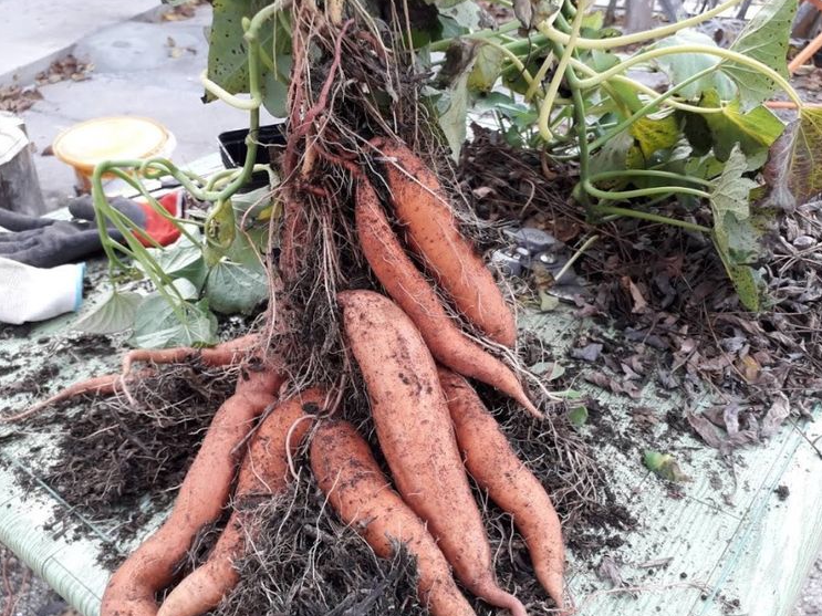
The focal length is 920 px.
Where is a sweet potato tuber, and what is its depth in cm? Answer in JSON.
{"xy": [241, 520], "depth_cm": 69.7}
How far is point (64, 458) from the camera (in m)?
0.78
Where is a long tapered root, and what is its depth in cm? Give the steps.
Position in the image: (200, 353)
Edges: (122, 362), (257, 345)
Apparent size = sqrt((257 - 122)^2 + (362 - 345)^2) = 136 px
Real size ≈ 12.1 cm
Depth = focal length * real size / apparent size = 920 * 12.1 / 136 = 81.9 cm
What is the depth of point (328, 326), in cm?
72.6
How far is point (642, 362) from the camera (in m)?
0.88
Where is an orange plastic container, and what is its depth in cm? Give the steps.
Position in the image: (111, 144)
Edges: (54, 154), (172, 133)
Apparent size = sqrt((172 - 54)^2 + (154 - 133)^2) = 120 px
Real size ≈ 16.1 cm
Depth = focal length * real size / apparent size = 920 * 16.1 / 120 = 123.4 cm
